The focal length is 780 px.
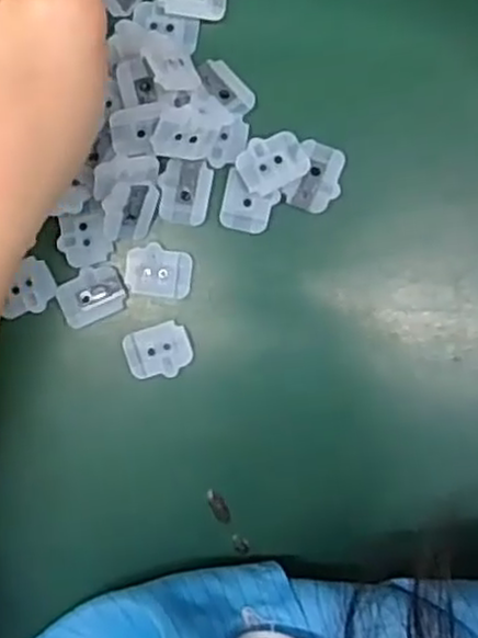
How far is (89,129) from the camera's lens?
0.19 m

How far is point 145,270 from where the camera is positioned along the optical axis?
0.826 feet

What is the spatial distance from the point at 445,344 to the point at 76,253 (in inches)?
4.89

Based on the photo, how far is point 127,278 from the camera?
0.25 m

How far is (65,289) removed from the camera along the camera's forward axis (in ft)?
0.83

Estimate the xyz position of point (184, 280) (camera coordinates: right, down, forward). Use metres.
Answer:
(-0.018, -0.013, 0.254)

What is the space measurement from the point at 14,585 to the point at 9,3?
19.4 centimetres

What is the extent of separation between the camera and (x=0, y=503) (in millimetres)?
272

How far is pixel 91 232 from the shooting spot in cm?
25.1

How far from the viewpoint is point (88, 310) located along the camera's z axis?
0.25m

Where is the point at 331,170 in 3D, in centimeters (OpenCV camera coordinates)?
(2.9, -4.8, 25.0)

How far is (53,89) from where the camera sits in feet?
0.56

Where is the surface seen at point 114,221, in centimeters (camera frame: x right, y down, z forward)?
(-4.0, -3.1, 24.4)

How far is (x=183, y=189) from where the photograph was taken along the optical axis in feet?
0.82
